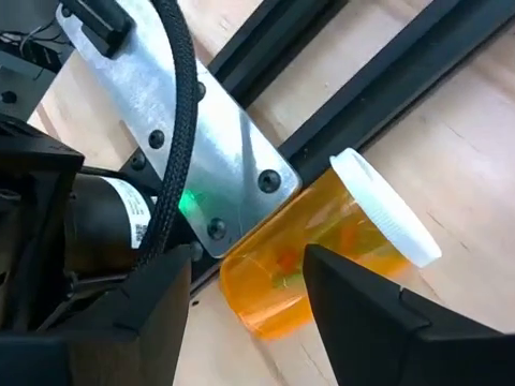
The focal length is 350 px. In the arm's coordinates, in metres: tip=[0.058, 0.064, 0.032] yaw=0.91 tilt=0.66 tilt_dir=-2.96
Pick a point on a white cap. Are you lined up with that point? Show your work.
White cap: pixel (416, 251)
Going straight down, the gripper lands at: (275, 251)
Offset right in the picture ≈ 0.046 m
Offset up in the picture ≈ 0.003 m
Picture right, in the arm's axes = (cos(yaw), sin(yaw)) = (cos(0.91), sin(0.91)) = (0.614, 0.790)
Picture up, in the arm's axes = (-sin(yaw), cos(yaw)) = (-0.790, 0.614)
Move = offset right × picture right + offset up × picture up = 0.046 × (0.614, 0.790) + 0.003 × (-0.790, 0.614) = (0.026, 0.038) m
Goal = tip + move = (0.058, 0.064) + (0.026, 0.038) = (0.084, 0.102) m
Length of the move = √(0.026² + 0.038²) = 0.046 m
Lined up (within 0.02 m)? 0.046 ≥ 0.02, so no
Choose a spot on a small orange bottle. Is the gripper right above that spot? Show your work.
Small orange bottle: pixel (348, 214)
Going straight down, the gripper lands at: (275, 251)
Offset right in the picture ≈ 0.027 m
Offset up in the picture ≈ 0.013 m
Picture right, in the arm's axes = (cos(yaw), sin(yaw)) = (cos(0.91), sin(0.91)) = (0.614, 0.790)
Picture up, in the arm's axes = (-sin(yaw), cos(yaw)) = (-0.790, 0.614)
Move = offset right × picture right + offset up × picture up = 0.027 × (0.614, 0.790) + 0.013 × (-0.790, 0.614) = (0.006, 0.029) m
Goal = tip + move = (0.058, 0.064) + (0.006, 0.029) = (0.064, 0.093) m
Length of the move = √(0.006² + 0.029²) = 0.030 m
Lined up (within 0.02 m)? 0.030 ≥ 0.02, so no
